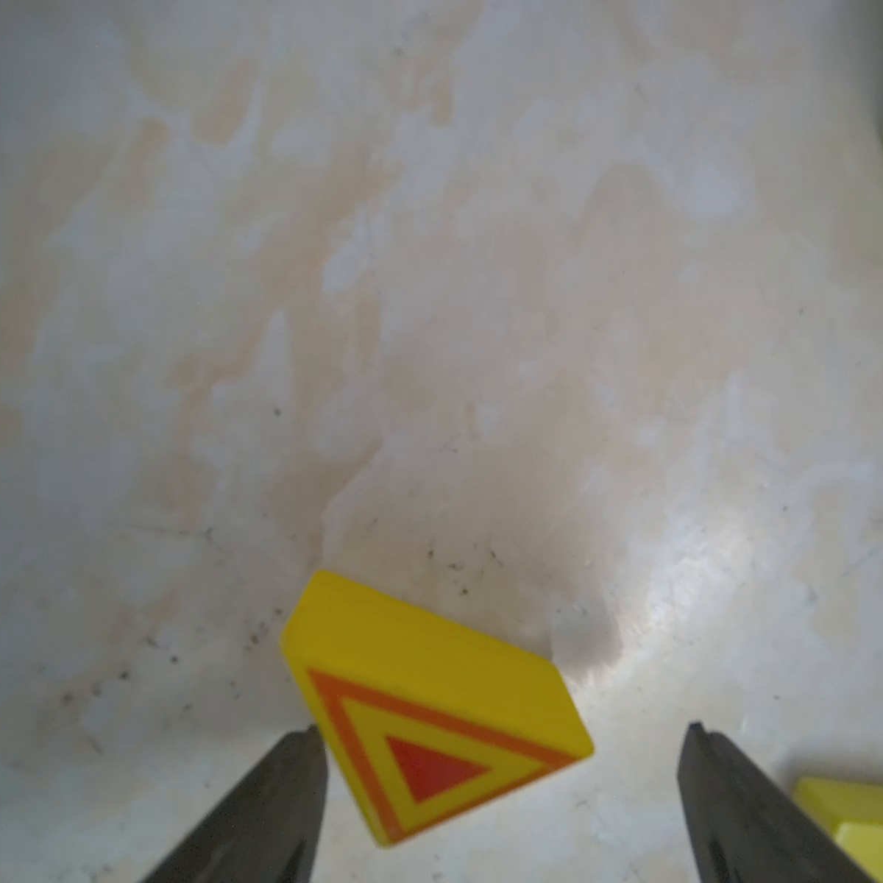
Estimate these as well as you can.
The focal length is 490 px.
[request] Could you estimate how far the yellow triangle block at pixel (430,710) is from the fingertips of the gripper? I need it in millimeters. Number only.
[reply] 28
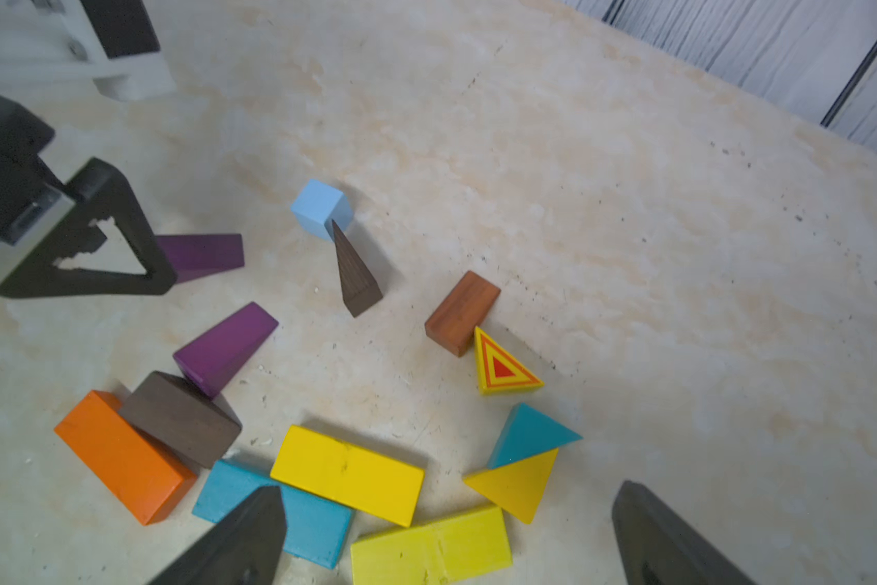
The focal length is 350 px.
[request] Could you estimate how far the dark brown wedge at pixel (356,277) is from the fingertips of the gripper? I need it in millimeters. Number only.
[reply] 167
